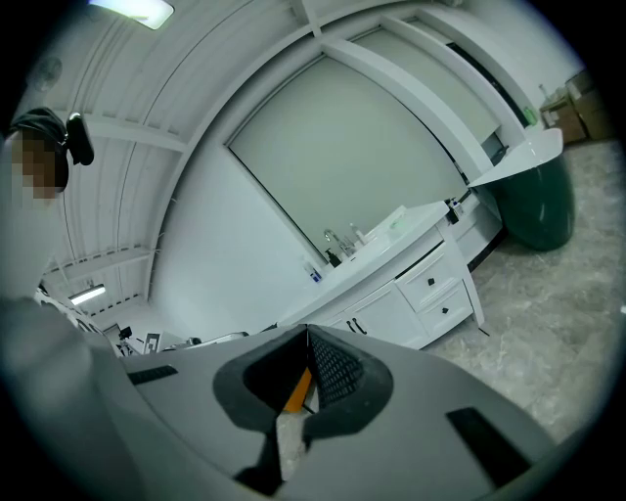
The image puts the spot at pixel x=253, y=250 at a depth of 1.3m.
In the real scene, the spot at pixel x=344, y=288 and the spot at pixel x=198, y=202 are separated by 1.8m, point to point.
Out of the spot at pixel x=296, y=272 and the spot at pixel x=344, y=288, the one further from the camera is the spot at pixel x=296, y=272.
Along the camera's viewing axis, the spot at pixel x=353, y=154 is 1.1m out.
